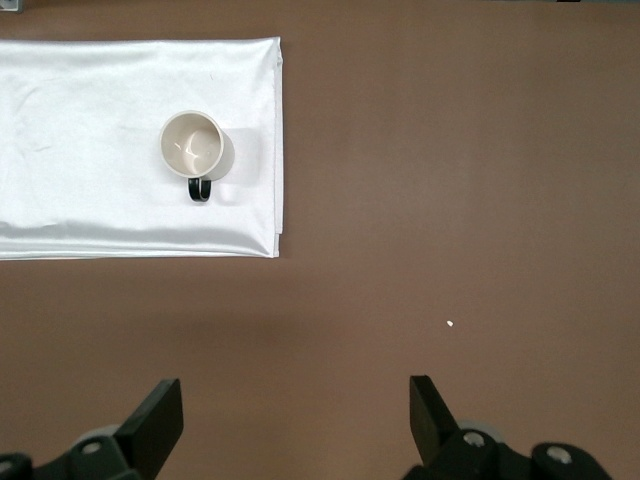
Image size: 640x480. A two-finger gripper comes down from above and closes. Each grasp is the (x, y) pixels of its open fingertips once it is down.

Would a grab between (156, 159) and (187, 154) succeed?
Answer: Yes

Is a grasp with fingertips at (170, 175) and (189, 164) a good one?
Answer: Yes

